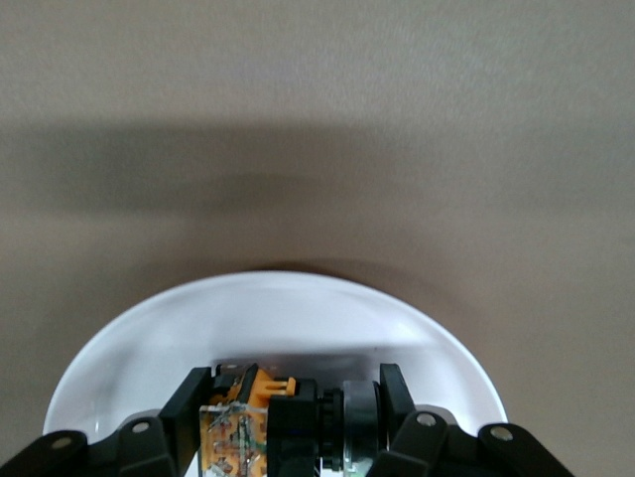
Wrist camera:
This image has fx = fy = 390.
Estimate depth: the orange switch at pixel [244, 416].
It's about 12.7 centimetres away.

Is the spot at pixel [517, 363] or the spot at pixel [266, 116] the nearer one?
The nearer one is the spot at pixel [266, 116].

If you measured straight from the orange switch at pixel [244, 416] to the spot at pixel [105, 377] with a ruler, what would you get?
approx 6.1 centimetres

